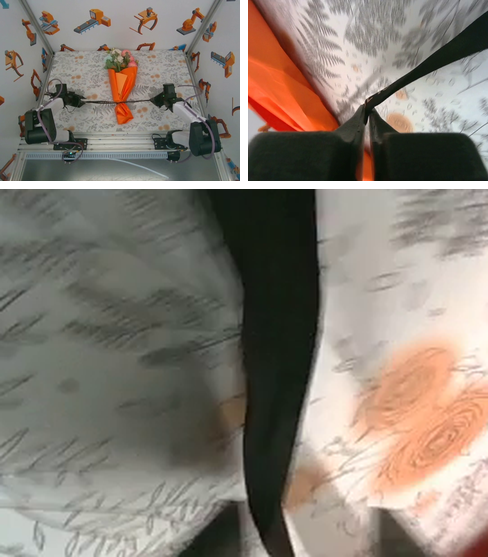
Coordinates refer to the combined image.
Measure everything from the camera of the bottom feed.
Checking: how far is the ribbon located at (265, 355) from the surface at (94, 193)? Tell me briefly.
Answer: About 4.7 centimeters apart.
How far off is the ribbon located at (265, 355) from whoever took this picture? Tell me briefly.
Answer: The camera is 12.6 centimeters from the ribbon located at (265, 355).
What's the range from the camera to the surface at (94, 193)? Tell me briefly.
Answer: That's 8.8 centimeters.
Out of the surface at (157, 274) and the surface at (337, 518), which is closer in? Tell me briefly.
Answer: That's the surface at (157, 274).
